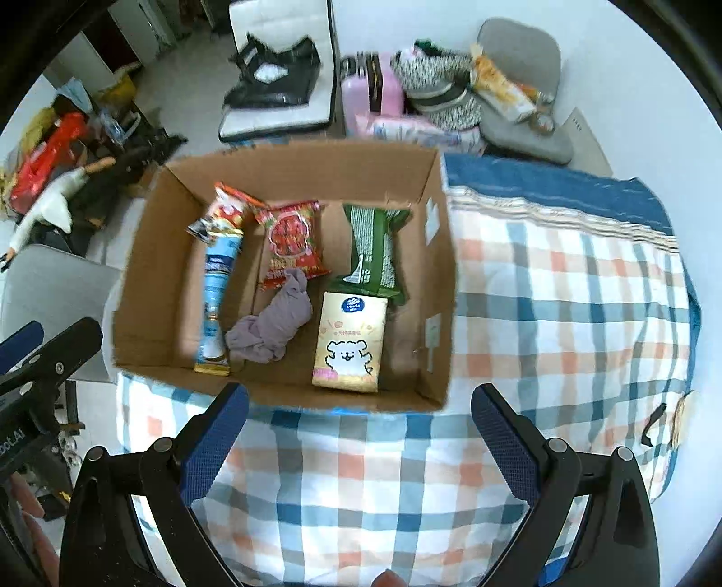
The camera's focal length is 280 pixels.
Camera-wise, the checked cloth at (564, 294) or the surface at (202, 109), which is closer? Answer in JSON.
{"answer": "checked cloth at (564, 294)"}
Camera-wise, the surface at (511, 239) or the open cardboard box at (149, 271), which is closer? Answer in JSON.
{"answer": "open cardboard box at (149, 271)"}
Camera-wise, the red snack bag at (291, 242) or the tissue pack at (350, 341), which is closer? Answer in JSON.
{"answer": "tissue pack"}
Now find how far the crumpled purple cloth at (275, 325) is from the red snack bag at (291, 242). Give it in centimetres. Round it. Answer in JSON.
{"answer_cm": 10}
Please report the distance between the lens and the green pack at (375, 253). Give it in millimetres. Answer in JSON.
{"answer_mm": 279}
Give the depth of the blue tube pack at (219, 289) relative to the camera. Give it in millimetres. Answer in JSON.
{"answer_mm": 287}
